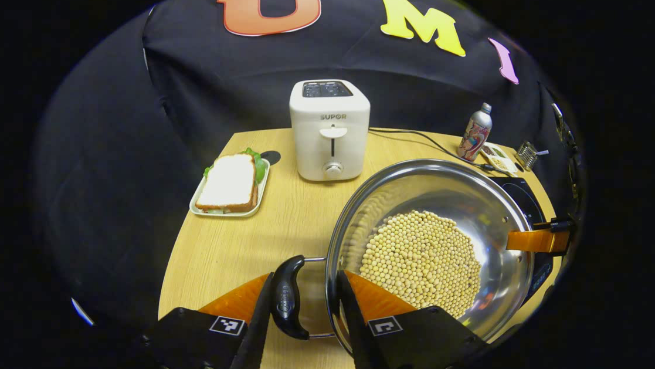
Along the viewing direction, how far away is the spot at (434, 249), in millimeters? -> The spot at (434, 249) sits about 182 millimeters away.
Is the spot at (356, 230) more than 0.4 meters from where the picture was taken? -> No
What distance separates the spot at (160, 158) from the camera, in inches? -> 14.2 inches.
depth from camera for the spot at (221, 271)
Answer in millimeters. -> It's about 196 millimeters away.
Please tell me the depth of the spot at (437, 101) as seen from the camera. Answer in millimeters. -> It's about 501 millimeters away.
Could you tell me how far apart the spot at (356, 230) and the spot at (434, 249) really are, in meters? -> Best guess: 0.105 meters.
